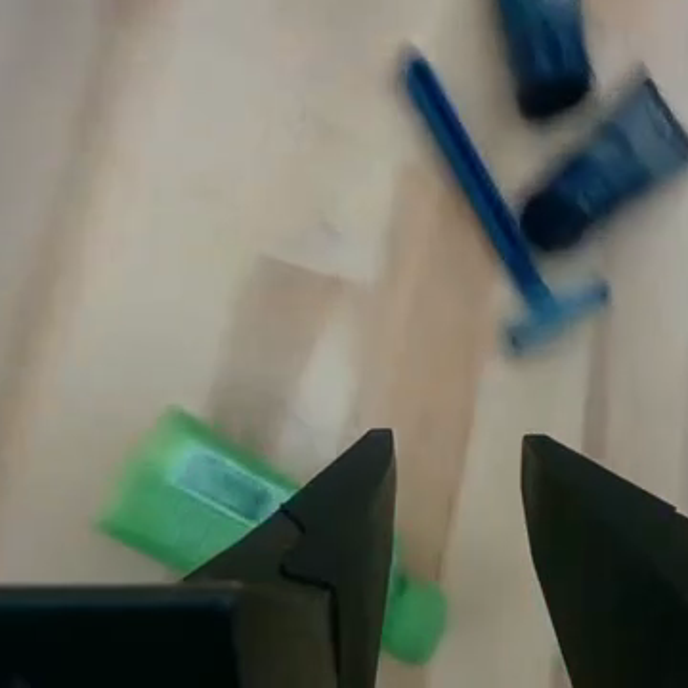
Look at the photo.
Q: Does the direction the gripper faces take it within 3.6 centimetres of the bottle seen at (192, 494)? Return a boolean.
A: False
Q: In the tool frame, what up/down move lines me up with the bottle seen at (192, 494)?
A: 1.2 inches down
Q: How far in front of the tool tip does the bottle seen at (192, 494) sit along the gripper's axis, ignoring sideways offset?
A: Approx. 1.5 inches
